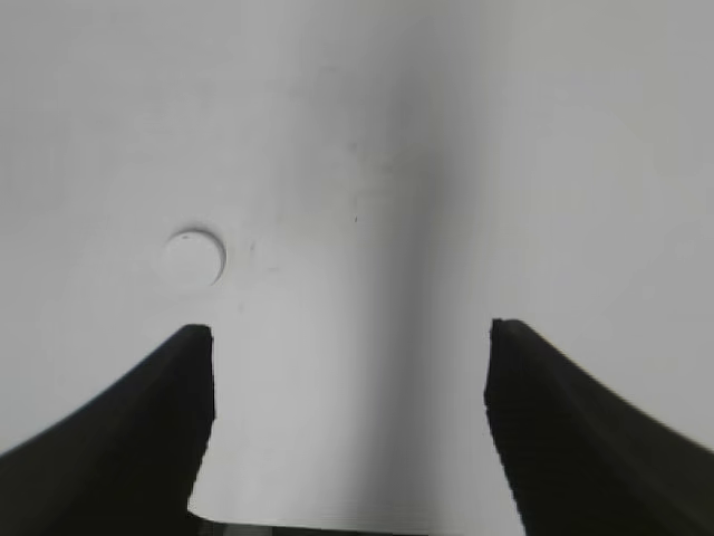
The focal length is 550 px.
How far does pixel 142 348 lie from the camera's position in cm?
36.5

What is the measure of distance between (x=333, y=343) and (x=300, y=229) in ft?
0.264

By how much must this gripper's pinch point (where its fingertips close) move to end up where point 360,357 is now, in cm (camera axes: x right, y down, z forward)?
(0.2, 5.0, 25.3)

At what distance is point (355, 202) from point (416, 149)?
54mm

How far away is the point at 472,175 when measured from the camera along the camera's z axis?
1.208ft

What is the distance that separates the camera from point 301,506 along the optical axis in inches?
14.96

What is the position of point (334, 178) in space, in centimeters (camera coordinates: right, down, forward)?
(-1.7, -4.6, 36.3)

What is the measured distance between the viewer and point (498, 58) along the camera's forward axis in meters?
0.363

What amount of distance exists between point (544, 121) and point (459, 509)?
0.900ft

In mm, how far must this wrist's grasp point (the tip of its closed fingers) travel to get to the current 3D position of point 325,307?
250

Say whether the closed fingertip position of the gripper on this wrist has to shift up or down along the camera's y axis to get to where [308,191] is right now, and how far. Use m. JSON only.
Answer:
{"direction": "up", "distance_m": 0.063}

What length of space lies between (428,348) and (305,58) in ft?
0.689

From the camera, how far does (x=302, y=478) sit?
14.90 inches

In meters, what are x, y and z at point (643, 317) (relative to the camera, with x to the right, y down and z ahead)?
(0.196, 0.048, 0.382)

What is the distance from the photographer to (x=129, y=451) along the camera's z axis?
7.8cm

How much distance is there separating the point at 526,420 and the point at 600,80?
12.99 inches

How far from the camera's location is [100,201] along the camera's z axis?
1.170 feet

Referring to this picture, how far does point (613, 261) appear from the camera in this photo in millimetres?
378

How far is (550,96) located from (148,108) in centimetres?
26.3

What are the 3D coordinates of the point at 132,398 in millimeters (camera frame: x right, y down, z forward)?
(-36, 24, 87)

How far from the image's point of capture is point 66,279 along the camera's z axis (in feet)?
1.179

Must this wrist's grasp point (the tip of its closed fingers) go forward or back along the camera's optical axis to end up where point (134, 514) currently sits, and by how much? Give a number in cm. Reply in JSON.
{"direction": "back", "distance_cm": 4.1}
